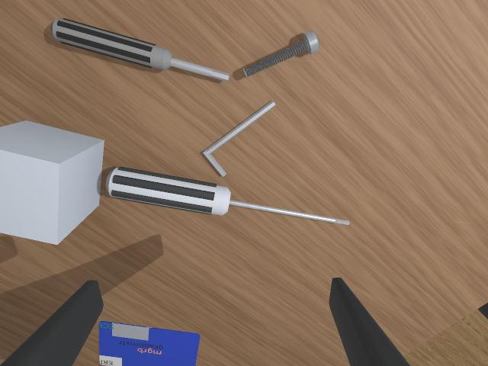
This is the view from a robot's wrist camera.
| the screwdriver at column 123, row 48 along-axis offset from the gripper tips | 8.9 cm |
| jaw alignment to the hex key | right: 0.4 cm, up: 3.5 cm |
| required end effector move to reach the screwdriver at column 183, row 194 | left: 2.6 cm, up: 0.2 cm, forward: 8.0 cm |
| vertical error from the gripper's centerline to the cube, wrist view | up: 2.2 cm |
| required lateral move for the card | left |
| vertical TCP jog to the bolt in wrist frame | up: 8.0 cm |
